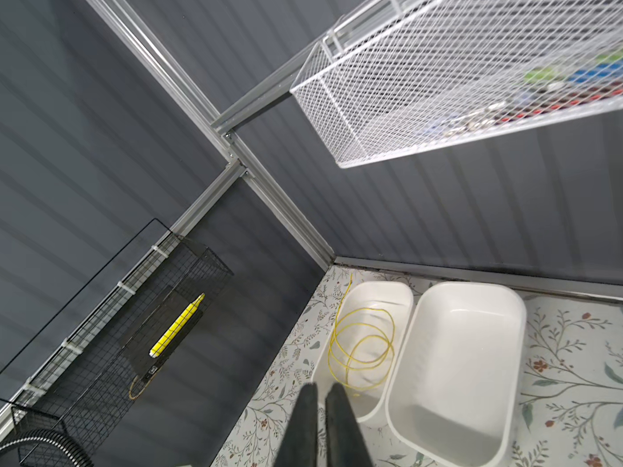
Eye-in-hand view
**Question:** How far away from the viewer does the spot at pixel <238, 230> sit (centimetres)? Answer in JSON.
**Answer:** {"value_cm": 77.1}

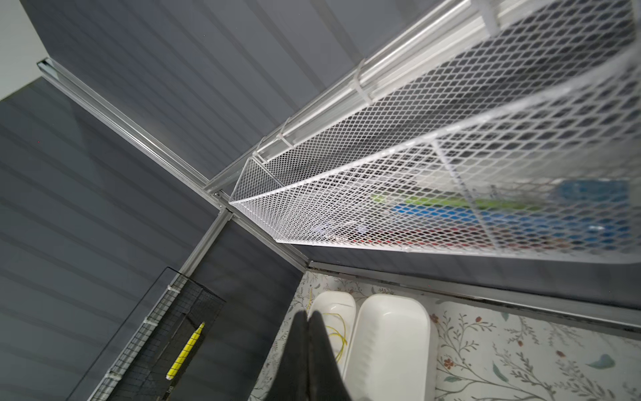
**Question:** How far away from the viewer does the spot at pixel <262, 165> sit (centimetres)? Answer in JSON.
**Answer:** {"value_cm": 40.9}

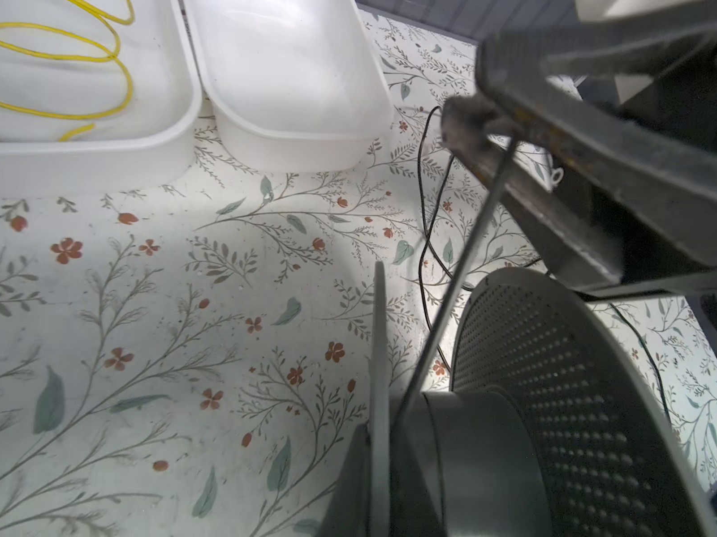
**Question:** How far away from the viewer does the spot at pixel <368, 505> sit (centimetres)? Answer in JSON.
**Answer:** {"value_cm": 6.4}

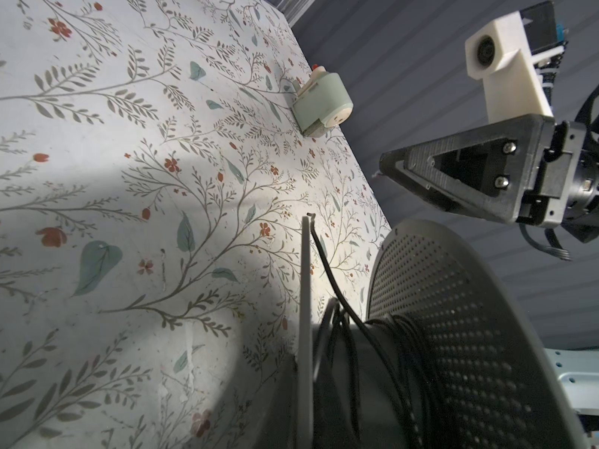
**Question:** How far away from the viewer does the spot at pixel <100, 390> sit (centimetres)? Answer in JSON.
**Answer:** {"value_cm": 13.5}

